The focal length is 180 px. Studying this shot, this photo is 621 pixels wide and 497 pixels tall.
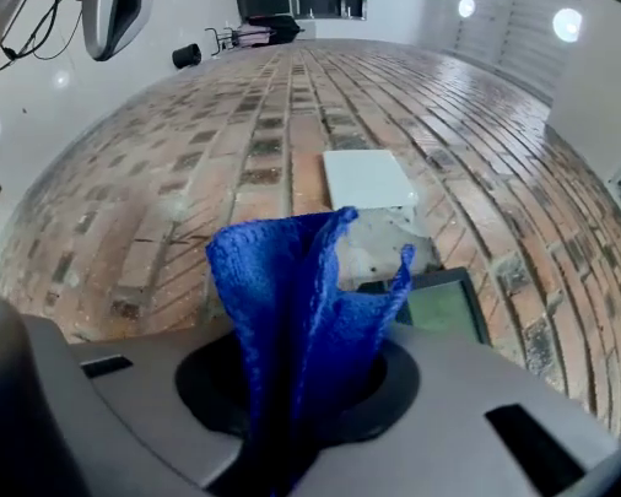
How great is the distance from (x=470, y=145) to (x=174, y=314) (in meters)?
0.457

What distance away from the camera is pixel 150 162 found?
24.0 centimetres

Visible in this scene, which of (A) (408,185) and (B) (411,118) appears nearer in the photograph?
(A) (408,185)

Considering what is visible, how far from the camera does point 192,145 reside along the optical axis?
0.826 ft

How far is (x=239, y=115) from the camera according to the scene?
0.973 ft

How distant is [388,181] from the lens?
17.7 centimetres

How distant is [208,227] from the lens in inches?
6.62

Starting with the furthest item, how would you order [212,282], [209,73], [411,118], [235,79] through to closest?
[209,73] → [235,79] → [411,118] → [212,282]

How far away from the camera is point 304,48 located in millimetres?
1007

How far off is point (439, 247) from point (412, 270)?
0.039 meters

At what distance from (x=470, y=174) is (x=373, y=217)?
0.573ft

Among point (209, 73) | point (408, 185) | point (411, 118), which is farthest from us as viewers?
point (209, 73)

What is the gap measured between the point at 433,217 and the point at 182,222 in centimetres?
26.0

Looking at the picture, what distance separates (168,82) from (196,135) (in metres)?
1.247

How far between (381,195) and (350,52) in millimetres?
1429

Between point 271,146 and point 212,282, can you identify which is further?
point 271,146

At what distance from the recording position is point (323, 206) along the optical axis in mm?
174

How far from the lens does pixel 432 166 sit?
20.1 centimetres

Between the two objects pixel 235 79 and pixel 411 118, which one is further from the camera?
pixel 235 79

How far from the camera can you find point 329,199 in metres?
0.178

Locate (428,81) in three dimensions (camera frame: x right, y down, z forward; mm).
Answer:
(447, -590, 439)

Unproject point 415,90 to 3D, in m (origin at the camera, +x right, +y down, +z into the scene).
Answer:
(0.307, -0.436, 0.366)

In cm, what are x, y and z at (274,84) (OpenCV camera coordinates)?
(-10.7, -47.5, 40.4)
